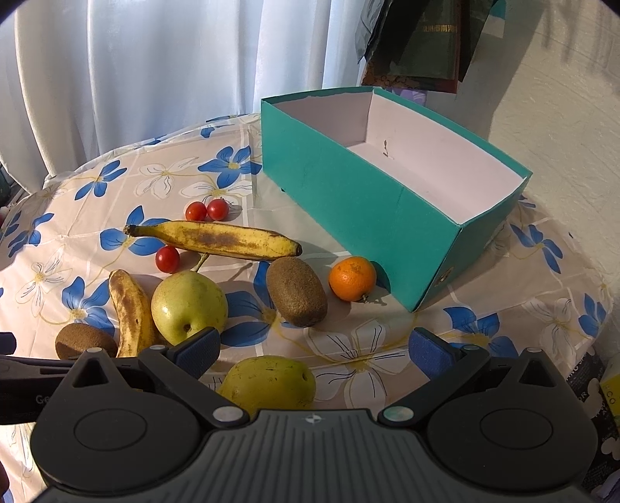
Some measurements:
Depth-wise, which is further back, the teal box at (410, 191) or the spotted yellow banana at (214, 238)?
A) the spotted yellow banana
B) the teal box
A

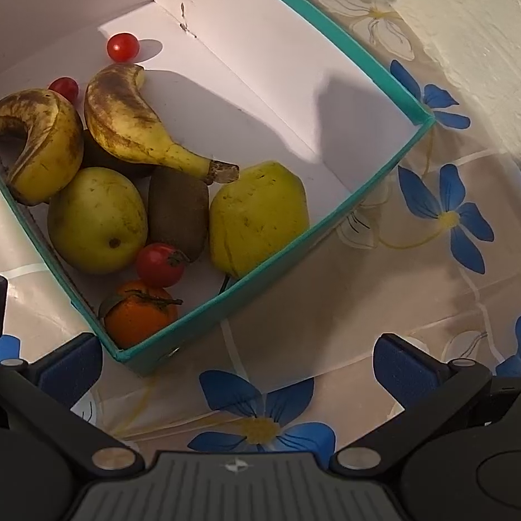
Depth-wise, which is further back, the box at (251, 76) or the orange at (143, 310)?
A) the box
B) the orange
A

